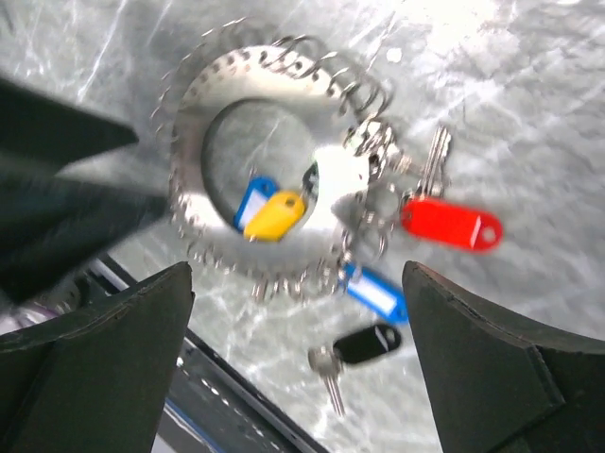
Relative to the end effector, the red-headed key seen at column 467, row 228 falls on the right.
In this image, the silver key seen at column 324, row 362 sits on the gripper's right.
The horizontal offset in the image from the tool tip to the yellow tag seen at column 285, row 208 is 0.4 inches left.
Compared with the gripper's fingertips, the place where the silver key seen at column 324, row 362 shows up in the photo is lower.
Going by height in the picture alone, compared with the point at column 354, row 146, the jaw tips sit lower.
